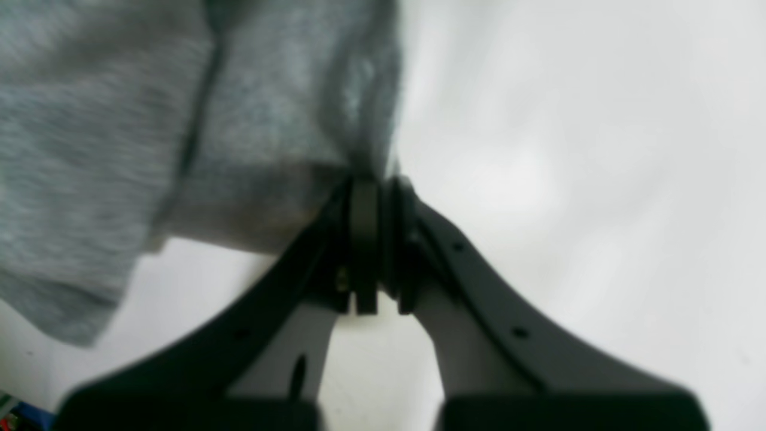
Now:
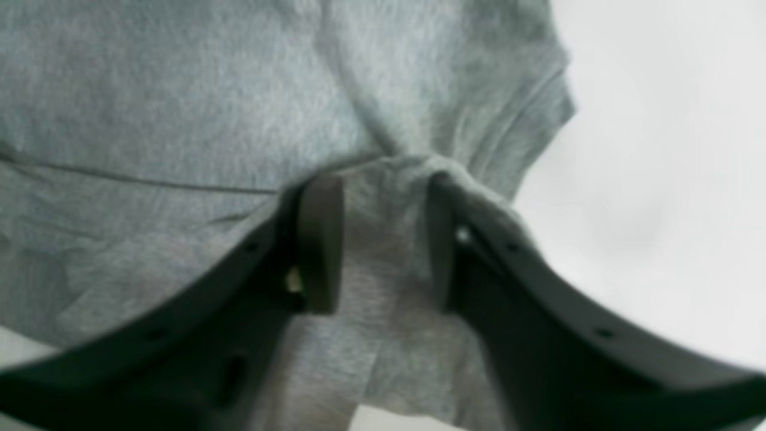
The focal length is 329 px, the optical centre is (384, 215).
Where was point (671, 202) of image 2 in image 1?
out of view
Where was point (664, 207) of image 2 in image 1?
out of view
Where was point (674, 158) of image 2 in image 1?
out of view
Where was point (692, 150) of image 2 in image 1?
out of view
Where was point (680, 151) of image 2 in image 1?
out of view
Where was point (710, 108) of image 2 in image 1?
out of view
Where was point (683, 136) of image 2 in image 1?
out of view
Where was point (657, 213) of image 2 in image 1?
out of view
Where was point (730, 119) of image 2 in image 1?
out of view
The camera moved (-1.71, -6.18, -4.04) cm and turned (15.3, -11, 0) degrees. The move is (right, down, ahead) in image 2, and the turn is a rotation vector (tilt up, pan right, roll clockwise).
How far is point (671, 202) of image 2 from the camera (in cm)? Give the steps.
In image 1: out of view, so can't triangulate
Depth ≈ 16.9 cm
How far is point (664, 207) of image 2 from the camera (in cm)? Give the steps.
In image 1: out of view, so can't triangulate
Depth ≈ 17.0 cm
